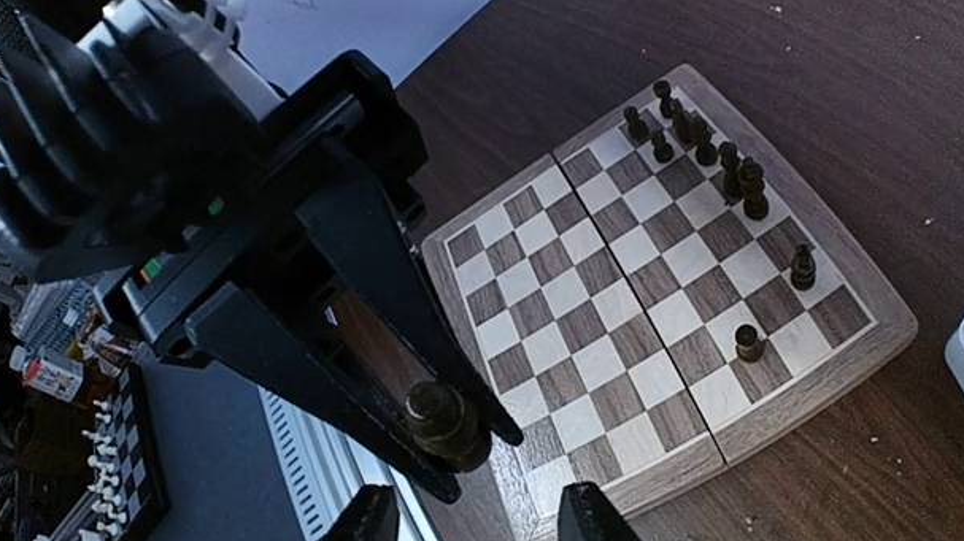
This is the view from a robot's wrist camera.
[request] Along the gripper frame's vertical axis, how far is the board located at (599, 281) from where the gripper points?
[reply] The up/down move of the end effector in its own frame that lines it up with the board located at (599, 281) is 0.100 metres down.
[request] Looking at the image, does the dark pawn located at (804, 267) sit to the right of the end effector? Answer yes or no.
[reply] Yes
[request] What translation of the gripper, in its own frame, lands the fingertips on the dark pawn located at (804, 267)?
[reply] It's 0.189 metres right, 0.043 metres down and 0.172 metres forward in the gripper's frame.
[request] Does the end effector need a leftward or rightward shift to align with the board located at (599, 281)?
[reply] Right, as far as I can tell.
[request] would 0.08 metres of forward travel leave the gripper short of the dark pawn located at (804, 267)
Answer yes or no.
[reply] Yes
